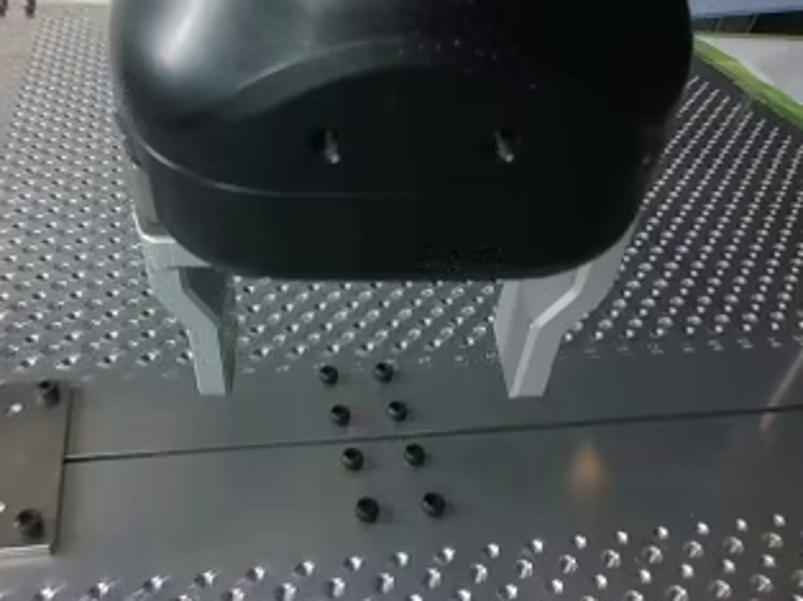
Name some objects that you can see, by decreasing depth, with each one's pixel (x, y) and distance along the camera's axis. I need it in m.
black bolt: [47, 392]; 0.371 m
black bolt: [415, 456]; 0.364 m
black bolt: [351, 459]; 0.358 m
black bolt: [436, 505]; 0.341 m
black bolt: [366, 510]; 0.336 m
black bolt: [29, 525]; 0.310 m

